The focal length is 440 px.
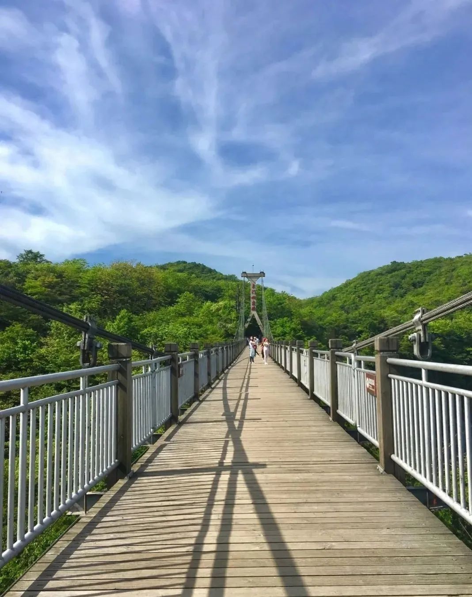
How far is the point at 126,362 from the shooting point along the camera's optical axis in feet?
12.1

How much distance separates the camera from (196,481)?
3561 mm

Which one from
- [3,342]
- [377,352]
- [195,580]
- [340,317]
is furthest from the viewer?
[340,317]

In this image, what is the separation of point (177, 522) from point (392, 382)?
193 centimetres

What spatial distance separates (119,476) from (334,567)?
2094 millimetres

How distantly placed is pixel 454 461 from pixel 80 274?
64177 millimetres

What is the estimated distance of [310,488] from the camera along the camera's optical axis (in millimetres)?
3363

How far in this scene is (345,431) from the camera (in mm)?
5426

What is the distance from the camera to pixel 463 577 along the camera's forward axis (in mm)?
2045

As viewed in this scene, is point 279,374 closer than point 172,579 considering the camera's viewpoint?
No

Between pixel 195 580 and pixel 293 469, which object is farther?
pixel 293 469

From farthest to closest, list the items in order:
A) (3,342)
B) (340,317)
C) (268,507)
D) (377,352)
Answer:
1. (340,317)
2. (3,342)
3. (377,352)
4. (268,507)

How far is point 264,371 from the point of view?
52.0 ft

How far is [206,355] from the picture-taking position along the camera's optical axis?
1013cm

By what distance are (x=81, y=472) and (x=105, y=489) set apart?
84 cm

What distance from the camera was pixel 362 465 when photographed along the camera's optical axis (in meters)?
3.96

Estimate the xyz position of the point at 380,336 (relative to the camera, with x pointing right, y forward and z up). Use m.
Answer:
(1.24, 3.75, -0.33)

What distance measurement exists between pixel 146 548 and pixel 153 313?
62.2 m

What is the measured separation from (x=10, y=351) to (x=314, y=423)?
92.7 ft

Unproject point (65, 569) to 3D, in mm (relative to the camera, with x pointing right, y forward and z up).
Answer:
(-863, 2199, -1369)

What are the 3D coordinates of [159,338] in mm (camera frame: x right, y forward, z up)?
(-7258, 41188, -3765)

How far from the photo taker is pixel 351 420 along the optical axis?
4984 mm

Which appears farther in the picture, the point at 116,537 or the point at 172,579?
the point at 116,537
